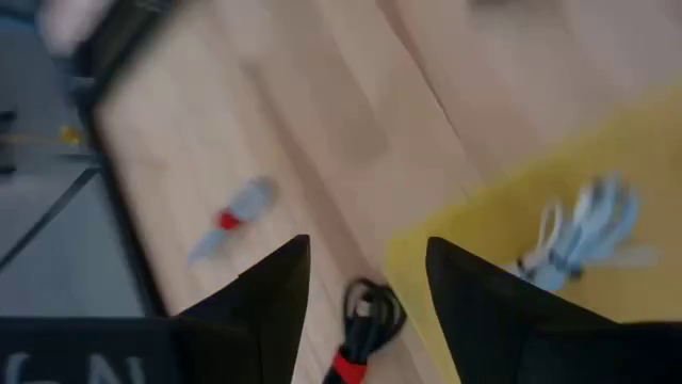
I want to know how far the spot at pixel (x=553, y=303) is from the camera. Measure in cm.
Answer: 6 cm
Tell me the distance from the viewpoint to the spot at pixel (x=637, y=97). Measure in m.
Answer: 0.22 m
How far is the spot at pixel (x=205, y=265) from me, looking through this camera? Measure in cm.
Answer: 40 cm
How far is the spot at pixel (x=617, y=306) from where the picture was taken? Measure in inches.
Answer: 9 in
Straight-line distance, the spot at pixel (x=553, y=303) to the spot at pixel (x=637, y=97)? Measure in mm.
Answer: 228 mm
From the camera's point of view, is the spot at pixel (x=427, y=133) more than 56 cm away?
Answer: No
